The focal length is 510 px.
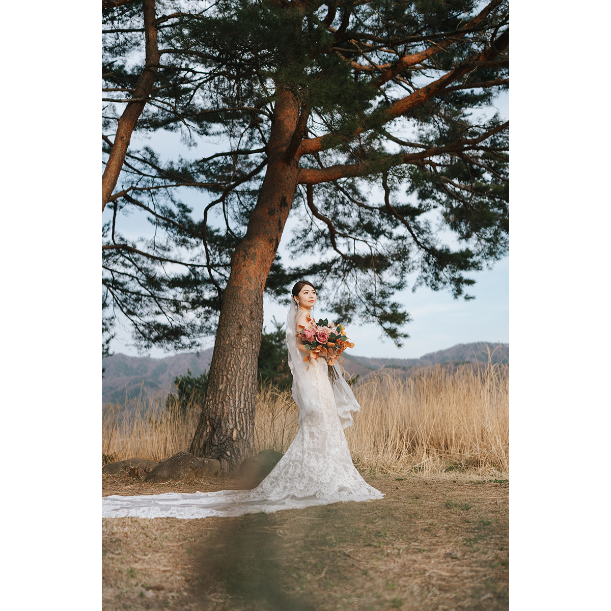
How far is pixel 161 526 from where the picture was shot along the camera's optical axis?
342 centimetres

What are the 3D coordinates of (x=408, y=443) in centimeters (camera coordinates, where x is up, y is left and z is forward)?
(-169, -126, 621)

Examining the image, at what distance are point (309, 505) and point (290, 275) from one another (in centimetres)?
533

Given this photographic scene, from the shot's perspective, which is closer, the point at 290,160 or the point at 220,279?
the point at 290,160

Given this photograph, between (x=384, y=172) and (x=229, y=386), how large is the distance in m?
2.89

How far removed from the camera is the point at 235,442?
558 cm

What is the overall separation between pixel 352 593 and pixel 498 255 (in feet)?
21.6

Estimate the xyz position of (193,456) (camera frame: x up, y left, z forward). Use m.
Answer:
(-1.56, 1.16, 5.24)

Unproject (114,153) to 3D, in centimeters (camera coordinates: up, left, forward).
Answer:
(160, 201, 534)

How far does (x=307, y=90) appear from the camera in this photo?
411 cm

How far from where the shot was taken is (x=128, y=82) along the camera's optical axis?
287 inches

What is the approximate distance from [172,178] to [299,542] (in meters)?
6.38

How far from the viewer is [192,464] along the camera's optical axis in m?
5.14

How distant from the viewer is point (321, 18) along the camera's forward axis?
5559 millimetres

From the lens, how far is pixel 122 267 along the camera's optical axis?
824cm

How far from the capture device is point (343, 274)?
8750mm

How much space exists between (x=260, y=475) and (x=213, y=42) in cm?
418

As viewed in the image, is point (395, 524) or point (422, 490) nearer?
point (395, 524)

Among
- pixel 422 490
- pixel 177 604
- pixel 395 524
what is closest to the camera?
pixel 177 604

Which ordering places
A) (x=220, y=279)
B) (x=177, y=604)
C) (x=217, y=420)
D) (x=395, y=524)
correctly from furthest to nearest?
(x=220, y=279)
(x=217, y=420)
(x=395, y=524)
(x=177, y=604)

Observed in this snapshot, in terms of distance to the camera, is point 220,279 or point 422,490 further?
point 220,279

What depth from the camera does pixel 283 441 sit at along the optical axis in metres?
6.24

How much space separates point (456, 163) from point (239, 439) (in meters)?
5.34
